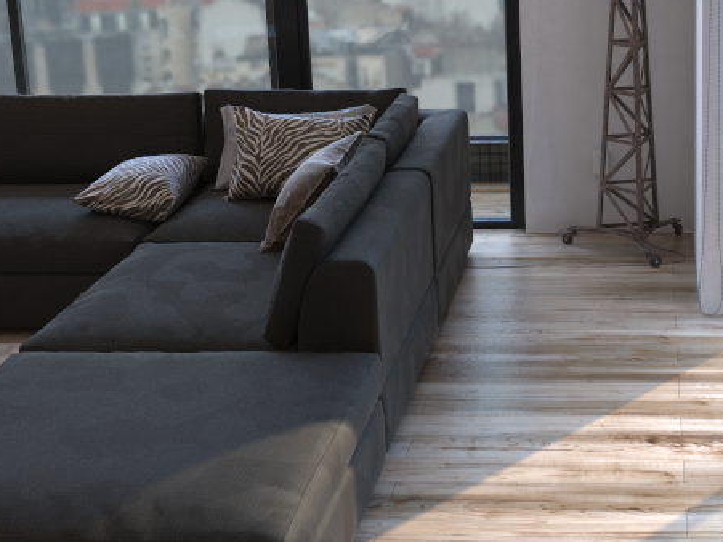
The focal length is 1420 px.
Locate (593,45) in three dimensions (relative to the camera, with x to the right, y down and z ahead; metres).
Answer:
(0.92, -0.90, 5.58)

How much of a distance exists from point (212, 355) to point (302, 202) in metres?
0.89

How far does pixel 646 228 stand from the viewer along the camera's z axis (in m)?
5.56

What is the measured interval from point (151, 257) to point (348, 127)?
920mm

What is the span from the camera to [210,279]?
4290 mm

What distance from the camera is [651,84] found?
558cm

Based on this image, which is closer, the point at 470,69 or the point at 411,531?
the point at 411,531

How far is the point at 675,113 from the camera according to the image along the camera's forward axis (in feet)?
18.4

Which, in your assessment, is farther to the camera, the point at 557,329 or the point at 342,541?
the point at 557,329

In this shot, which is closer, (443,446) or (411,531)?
(411,531)

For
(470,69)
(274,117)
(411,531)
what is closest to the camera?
(411,531)

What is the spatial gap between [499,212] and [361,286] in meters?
2.33

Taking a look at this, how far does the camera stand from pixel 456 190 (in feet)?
16.9

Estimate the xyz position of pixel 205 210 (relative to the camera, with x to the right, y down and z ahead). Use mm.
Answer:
(-531, -211, 5019)

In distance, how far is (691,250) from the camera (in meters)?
5.50

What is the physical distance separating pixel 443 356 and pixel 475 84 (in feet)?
5.24

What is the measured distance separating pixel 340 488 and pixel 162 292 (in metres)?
1.12

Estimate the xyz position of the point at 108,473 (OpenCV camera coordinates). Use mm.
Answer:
(-518, 416, 3083)

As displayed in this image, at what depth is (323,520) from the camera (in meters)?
3.16

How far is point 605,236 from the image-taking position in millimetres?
5753

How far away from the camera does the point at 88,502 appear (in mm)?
2989

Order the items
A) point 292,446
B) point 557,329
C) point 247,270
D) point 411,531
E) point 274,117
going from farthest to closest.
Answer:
point 274,117, point 557,329, point 247,270, point 411,531, point 292,446

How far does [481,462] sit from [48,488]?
1254mm
